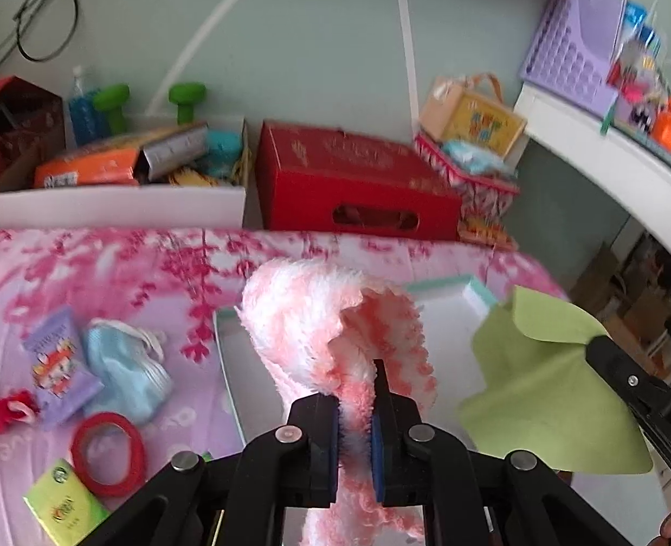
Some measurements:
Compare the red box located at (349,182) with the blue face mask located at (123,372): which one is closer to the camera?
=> The blue face mask
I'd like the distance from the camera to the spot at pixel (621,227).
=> 49.0 inches
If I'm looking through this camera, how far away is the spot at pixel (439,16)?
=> 20.6 inches
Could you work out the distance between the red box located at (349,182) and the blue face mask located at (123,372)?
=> 15.2 inches
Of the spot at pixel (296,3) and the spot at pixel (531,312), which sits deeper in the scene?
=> The spot at pixel (296,3)
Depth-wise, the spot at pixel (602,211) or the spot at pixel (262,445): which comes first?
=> The spot at pixel (262,445)
